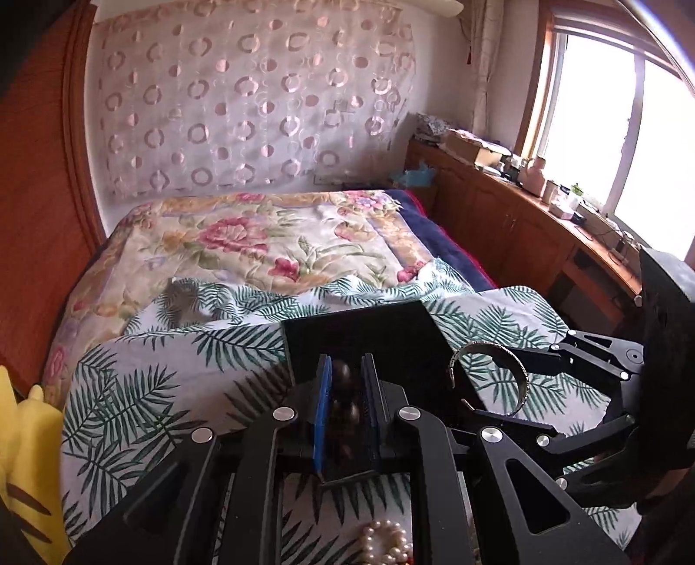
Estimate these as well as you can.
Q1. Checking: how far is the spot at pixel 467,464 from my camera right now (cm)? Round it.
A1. 6 cm

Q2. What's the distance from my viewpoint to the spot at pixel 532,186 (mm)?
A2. 1226 mm

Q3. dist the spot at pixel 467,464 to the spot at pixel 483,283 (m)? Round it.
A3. 0.94 m

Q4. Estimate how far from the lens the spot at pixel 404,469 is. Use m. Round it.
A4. 0.06 m

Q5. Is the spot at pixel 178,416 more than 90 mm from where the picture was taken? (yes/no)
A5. Yes

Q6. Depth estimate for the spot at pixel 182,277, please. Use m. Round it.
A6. 0.70 m

